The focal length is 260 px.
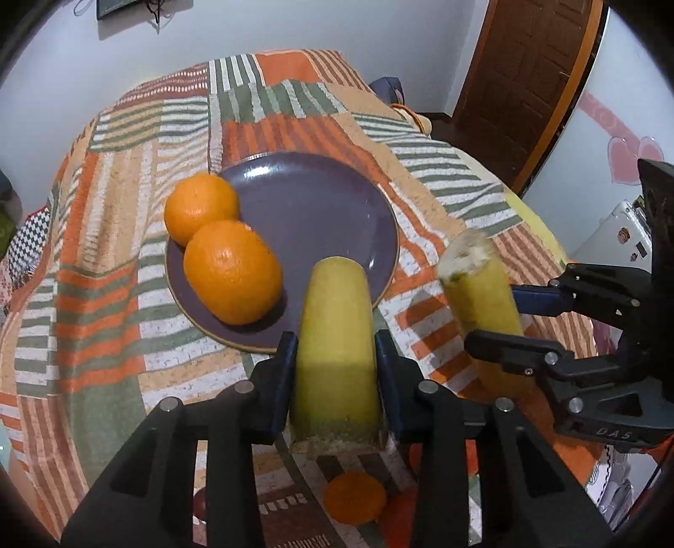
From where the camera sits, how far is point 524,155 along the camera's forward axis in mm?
1337

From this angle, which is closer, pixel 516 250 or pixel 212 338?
pixel 212 338

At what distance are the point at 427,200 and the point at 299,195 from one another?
0.131 metres

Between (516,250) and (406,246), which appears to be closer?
(406,246)

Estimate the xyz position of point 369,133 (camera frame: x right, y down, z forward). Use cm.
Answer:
(4.7, -20.2, 33.9)

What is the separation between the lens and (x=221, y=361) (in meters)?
0.153

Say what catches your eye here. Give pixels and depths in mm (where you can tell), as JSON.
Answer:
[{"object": "smooth yellow stalk", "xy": [335, 337], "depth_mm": 105}, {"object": "small orange fruit", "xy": [354, 498]}, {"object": "plate", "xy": [320, 202], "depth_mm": 228}]

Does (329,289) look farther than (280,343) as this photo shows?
Yes

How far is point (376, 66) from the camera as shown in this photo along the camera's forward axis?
1.184 m

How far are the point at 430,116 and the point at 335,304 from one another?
7.287ft

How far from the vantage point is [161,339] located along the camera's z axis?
0.153 m

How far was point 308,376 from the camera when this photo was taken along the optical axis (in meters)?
0.092

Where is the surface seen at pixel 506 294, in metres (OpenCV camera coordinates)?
(0.087, 0.012, 0.113)

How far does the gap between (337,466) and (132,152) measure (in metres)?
0.410

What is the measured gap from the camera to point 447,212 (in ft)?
0.821

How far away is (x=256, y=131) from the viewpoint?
0.957 feet

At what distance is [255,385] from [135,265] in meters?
0.189

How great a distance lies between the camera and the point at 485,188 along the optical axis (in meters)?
0.291
